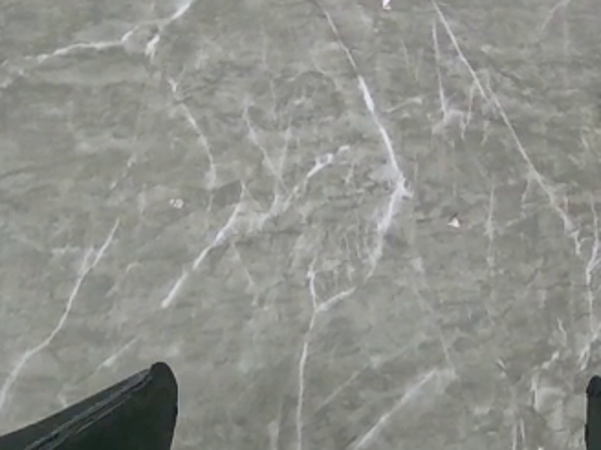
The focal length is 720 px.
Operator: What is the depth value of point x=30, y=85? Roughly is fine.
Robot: About 45 cm from the camera.
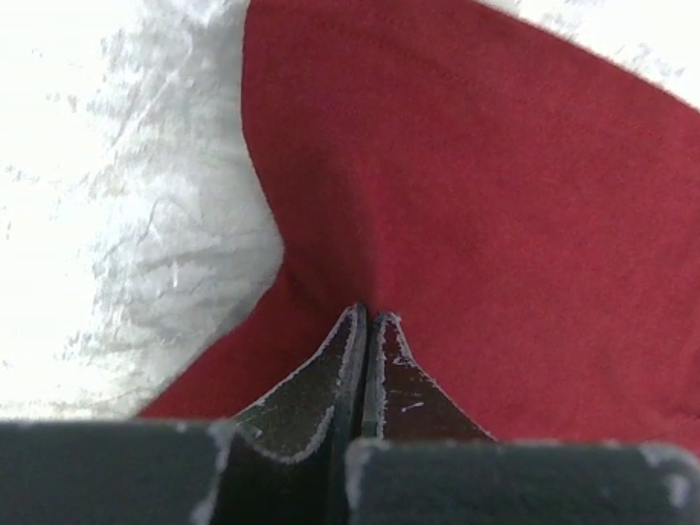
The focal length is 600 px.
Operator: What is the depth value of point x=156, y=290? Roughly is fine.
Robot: About 16 cm from the camera.
